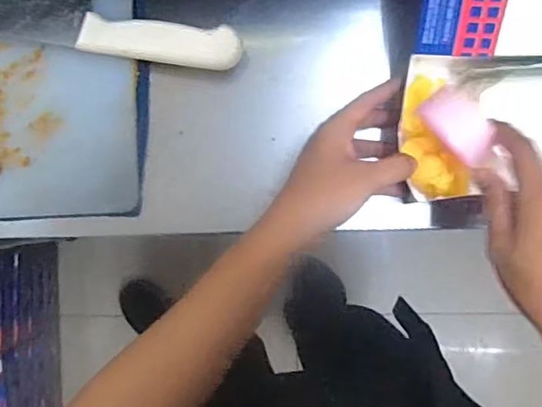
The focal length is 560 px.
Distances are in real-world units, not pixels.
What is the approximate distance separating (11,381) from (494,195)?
943 millimetres

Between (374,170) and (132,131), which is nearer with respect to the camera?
(374,170)

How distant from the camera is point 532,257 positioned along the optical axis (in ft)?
1.096

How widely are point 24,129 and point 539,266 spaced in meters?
0.383

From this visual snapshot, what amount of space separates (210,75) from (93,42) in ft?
0.324

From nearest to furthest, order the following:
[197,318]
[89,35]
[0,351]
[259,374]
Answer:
[197,318] → [89,35] → [259,374] → [0,351]

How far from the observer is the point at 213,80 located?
46.8 cm

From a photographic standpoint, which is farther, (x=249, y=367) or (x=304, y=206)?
(x=249, y=367)

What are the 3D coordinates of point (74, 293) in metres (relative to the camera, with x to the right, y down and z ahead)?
(-0.462, 0.208, 1.290)

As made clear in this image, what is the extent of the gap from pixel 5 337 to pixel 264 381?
588 mm

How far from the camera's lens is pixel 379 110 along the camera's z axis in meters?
0.438

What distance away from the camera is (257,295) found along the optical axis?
358mm

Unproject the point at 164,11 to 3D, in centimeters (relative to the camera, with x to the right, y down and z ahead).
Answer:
(-9.0, -16.1, 45.2)

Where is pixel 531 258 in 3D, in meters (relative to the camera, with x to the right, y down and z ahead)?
(0.148, 0.031, 0.334)

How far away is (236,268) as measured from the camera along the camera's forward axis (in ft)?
1.158

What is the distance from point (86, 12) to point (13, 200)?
0.540 ft

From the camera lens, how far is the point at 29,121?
44.2 centimetres

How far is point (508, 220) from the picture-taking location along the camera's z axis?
34.9cm

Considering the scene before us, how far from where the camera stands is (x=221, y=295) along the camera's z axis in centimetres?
35.1

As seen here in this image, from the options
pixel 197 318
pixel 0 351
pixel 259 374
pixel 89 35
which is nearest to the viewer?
pixel 197 318

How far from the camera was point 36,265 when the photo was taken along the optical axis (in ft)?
3.556

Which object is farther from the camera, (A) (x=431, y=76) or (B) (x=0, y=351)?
(B) (x=0, y=351)

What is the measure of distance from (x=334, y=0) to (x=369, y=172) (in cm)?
15.4
